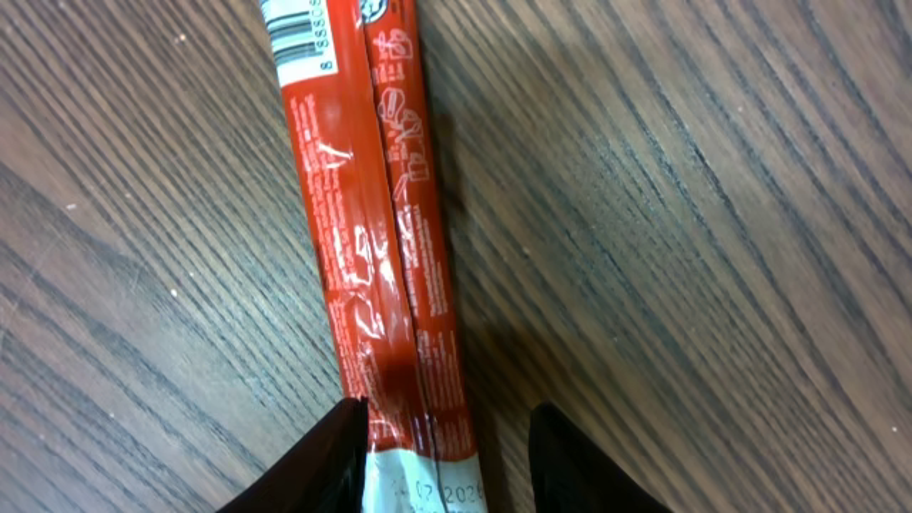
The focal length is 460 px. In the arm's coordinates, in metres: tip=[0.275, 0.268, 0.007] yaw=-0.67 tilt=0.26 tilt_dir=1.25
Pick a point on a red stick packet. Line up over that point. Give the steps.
Red stick packet: pixel (374, 257)
Where the gripper would land: (451, 420)
Offset right in the image ≈ -0.015 m
Offset up in the image ≈ 0.035 m
Image right, in the arm's axes = (cos(yaw), sin(yaw)) = (cos(-0.67), sin(-0.67)) = (0.784, -0.621)
Image up, in the arm's axes = (-sin(yaw), cos(yaw)) = (0.621, 0.784)
Move = offset right × image right + offset up × image up = -0.015 × (0.784, -0.621) + 0.035 × (0.621, 0.784) = (0.010, 0.037) m
New position = tip + move = (0.275, 0.268) + (0.010, 0.037) = (0.285, 0.305) m
Distance to move = √(0.010² + 0.037²) = 0.038 m
Lined up to begin with (within 0.02 m)? 0.038 ≥ 0.02, so no
